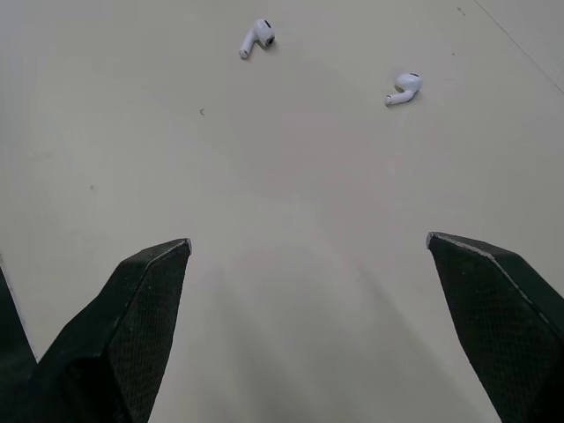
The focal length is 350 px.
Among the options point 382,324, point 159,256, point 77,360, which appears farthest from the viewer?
point 382,324

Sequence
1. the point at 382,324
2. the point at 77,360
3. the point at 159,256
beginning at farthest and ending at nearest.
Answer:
the point at 382,324 → the point at 159,256 → the point at 77,360

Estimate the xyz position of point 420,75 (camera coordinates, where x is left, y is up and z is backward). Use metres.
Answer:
(-0.098, 0.097, -0.242)

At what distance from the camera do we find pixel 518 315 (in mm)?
64

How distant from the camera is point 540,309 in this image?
6.0cm

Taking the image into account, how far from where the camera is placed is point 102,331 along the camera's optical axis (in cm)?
5.9

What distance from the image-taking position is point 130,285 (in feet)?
0.224

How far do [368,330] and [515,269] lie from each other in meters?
0.094

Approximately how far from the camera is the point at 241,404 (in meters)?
0.121

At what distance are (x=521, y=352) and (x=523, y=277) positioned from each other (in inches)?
0.57

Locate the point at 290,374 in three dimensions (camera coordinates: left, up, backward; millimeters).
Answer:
(-3, -64, -138)

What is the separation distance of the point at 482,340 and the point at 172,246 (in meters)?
0.078

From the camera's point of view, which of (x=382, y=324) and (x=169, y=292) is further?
(x=382, y=324)

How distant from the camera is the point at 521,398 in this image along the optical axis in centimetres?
6.4

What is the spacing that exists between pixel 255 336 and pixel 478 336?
0.276ft

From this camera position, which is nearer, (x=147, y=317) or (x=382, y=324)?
(x=147, y=317)

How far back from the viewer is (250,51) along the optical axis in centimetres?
22.9

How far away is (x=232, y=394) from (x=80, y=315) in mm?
75

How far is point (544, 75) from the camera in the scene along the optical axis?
26.5 cm

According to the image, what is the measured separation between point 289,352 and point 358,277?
0.051 metres

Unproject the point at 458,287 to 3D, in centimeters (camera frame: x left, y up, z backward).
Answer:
(-4.4, -1.9, -8.5)

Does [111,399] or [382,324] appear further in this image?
[382,324]

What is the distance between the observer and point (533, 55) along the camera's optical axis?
27.1 centimetres
